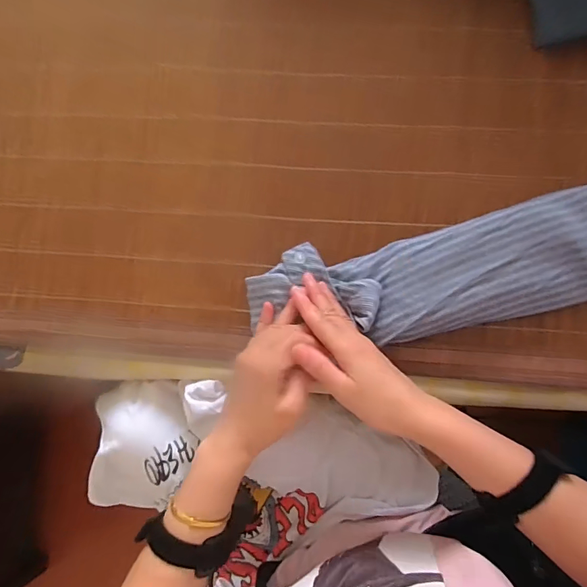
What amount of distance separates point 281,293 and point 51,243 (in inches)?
10.87

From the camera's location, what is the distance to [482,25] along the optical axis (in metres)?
0.414

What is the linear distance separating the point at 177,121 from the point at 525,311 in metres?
0.411

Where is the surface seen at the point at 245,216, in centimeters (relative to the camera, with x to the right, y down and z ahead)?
(-4.6, -7.7, 44.5)

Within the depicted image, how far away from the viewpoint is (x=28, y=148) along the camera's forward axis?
1.661ft

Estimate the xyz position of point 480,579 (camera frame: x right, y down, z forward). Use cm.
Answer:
(14.2, 21.7, 27.2)

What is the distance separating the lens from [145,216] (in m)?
0.469

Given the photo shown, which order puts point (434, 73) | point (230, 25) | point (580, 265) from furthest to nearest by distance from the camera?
point (230, 25) → point (434, 73) → point (580, 265)

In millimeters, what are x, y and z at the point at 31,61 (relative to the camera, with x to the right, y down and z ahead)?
(-278, -246, 515)

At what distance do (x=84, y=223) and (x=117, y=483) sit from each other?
0.981 ft

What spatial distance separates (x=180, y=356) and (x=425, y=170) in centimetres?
32.6

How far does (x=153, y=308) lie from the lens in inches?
18.05

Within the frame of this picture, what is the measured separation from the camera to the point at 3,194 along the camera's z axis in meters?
0.504

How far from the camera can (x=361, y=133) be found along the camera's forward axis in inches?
17.07

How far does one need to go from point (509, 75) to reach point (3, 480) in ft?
3.318

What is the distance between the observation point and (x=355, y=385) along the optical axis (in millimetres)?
326

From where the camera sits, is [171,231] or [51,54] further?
[51,54]

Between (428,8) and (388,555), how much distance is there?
1.736 feet

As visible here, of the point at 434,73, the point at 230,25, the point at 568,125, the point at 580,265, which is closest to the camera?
the point at 580,265

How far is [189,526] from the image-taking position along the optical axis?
13.38 inches

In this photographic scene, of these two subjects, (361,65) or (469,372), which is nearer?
(469,372)

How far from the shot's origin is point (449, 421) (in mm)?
306

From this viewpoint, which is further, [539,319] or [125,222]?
[125,222]
